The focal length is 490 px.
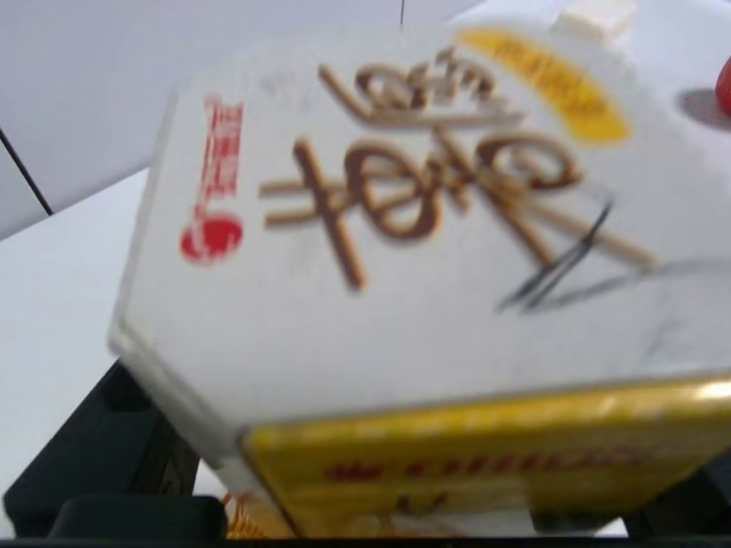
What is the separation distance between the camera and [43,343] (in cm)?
30.0

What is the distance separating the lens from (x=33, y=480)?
63mm

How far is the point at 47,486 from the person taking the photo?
6.2 cm

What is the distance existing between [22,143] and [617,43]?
0.609m

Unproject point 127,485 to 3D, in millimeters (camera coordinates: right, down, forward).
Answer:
(-32, 28, 64)

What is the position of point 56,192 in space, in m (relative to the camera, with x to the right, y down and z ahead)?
(-0.237, -0.063, 0.364)

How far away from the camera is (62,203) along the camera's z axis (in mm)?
373

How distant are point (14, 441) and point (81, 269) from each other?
0.406ft

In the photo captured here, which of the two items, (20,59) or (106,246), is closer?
(20,59)

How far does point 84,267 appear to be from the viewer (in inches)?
13.39

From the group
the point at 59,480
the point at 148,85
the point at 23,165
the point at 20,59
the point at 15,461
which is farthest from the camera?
the point at 148,85

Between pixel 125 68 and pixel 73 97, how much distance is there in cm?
4.3

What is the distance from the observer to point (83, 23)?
31.4cm

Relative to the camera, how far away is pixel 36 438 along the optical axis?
26.3 cm

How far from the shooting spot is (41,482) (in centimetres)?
6.3

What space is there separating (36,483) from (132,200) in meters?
0.363

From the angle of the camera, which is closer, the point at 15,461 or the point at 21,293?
the point at 15,461

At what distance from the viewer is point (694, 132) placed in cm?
46.1

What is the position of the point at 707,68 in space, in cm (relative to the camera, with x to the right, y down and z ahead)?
(37.3, -22.4, 54.9)

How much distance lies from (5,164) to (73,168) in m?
0.045

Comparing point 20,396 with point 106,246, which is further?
point 106,246

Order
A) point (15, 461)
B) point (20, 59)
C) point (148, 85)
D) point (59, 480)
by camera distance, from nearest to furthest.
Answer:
1. point (59, 480)
2. point (15, 461)
3. point (20, 59)
4. point (148, 85)

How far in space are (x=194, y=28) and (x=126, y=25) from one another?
0.053m
